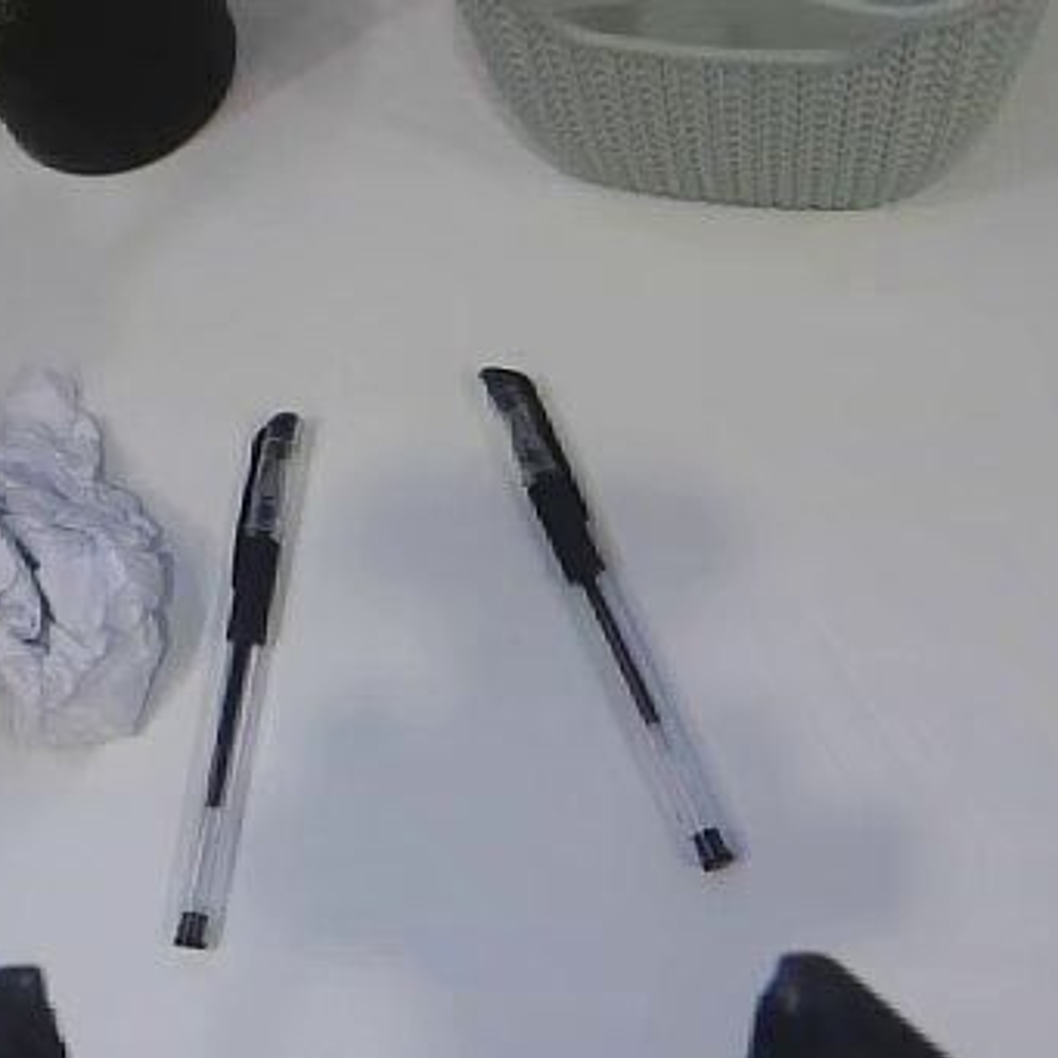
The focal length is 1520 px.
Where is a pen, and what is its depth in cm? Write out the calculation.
Location: (550, 488)
Edge pixels: (501, 370), (718, 871)
Size in the image = sqrt((718 - 501)^2 + (871 - 370)^2) = 546 px
Physical size: about 14.9 cm
Depth = focal length * physical size / size in the image = 1520 * 14.9 / 546 = 41.5 cm
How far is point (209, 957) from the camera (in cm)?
39.2
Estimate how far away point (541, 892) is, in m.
0.379
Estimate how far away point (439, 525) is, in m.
0.417
